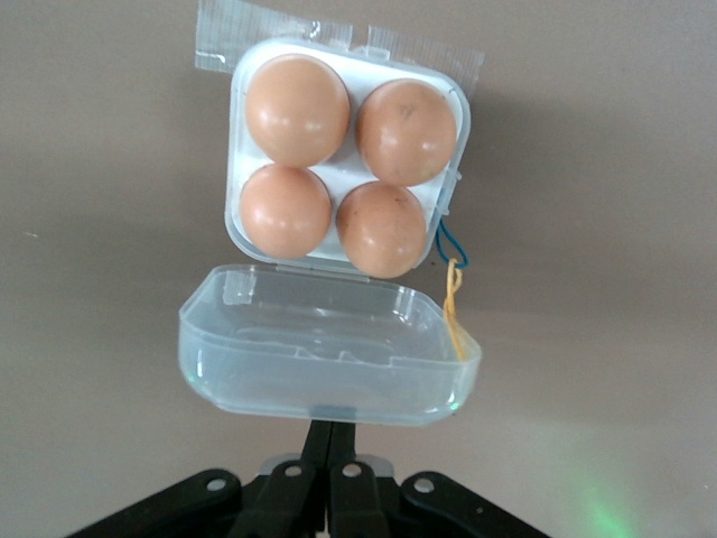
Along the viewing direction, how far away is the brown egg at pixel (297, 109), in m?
0.158 meters.

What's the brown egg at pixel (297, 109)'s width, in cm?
4.0 centimeters.

